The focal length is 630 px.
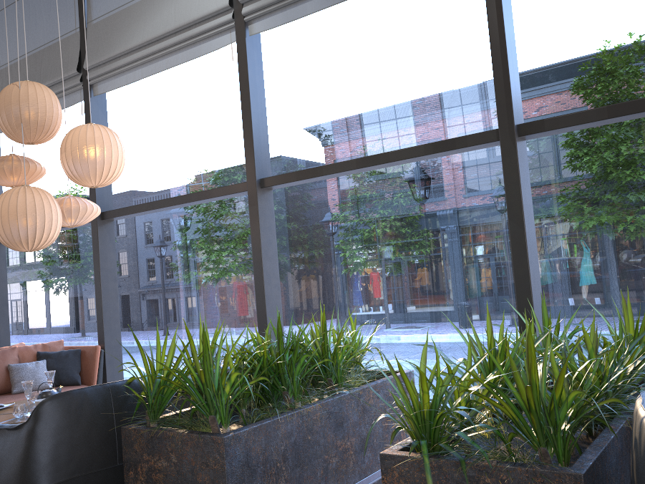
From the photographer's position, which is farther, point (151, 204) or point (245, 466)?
point (151, 204)

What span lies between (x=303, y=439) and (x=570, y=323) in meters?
1.58

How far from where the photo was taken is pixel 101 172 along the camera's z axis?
4.60 m

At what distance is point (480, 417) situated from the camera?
2.52 metres

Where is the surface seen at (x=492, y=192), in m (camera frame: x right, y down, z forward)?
(5.72, -1.68, 21.50)

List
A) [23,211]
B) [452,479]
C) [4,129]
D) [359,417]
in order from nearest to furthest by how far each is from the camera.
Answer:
[452,479], [359,417], [23,211], [4,129]

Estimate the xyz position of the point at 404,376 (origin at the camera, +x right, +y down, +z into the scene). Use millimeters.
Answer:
(292, 480, 2263)

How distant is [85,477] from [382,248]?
57.8 feet

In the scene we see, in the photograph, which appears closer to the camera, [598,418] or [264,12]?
[598,418]

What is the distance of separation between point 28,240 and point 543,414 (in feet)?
11.9

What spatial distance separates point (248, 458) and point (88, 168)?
2.64 m

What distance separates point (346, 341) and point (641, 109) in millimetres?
2257

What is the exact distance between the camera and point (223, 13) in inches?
207

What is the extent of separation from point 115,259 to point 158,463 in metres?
3.70

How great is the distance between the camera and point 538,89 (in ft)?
67.4

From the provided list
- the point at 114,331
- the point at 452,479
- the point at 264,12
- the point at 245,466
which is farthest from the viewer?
the point at 114,331

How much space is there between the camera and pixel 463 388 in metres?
2.43

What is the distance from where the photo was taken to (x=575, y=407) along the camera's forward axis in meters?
2.38

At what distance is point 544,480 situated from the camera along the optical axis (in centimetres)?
197

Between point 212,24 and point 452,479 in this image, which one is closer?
point 452,479

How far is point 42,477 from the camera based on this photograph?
9.85 feet

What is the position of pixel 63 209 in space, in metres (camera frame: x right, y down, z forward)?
(-1.99, -0.25, 4.84)

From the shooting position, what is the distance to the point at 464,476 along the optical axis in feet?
6.97
